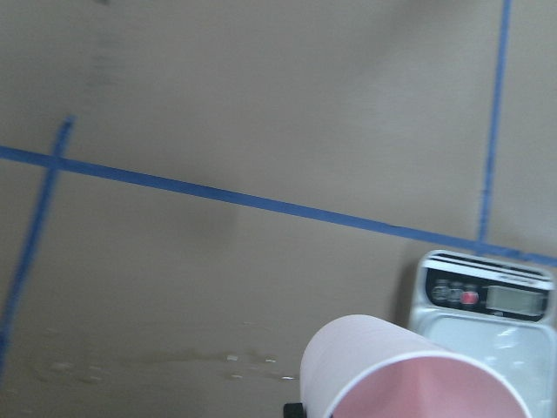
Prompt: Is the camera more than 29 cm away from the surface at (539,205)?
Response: Yes.

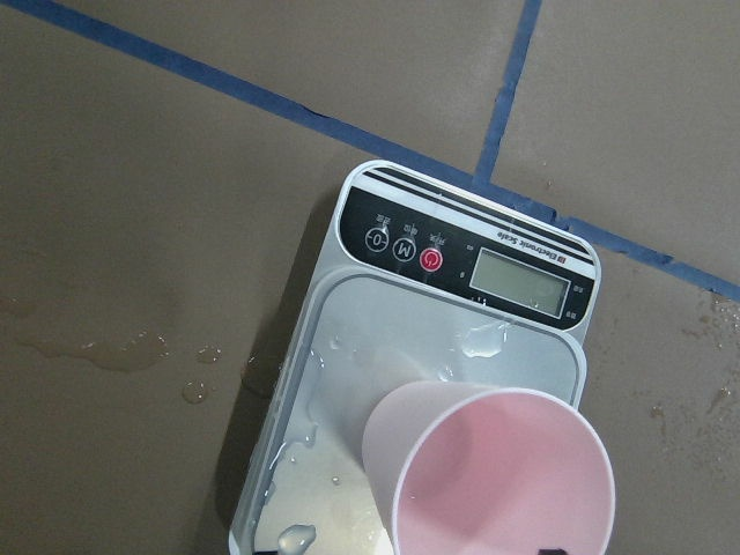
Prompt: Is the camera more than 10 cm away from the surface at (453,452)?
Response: Yes.

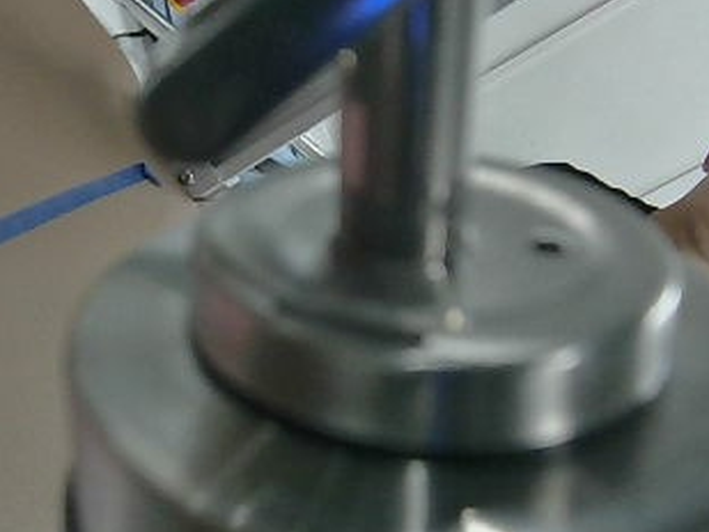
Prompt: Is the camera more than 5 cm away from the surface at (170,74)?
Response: Yes.

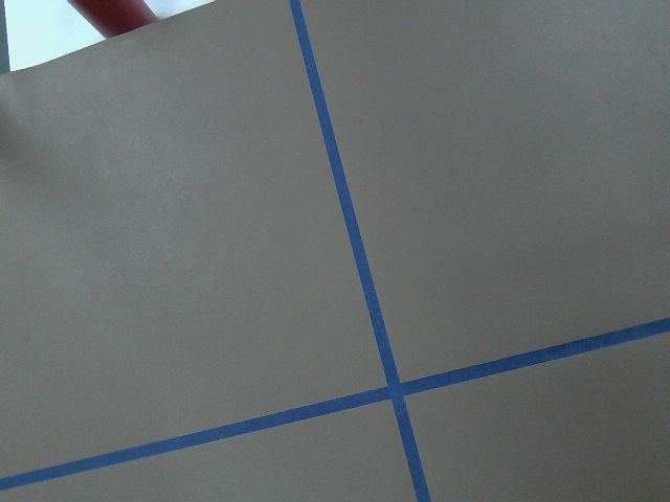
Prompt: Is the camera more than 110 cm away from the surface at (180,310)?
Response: No.

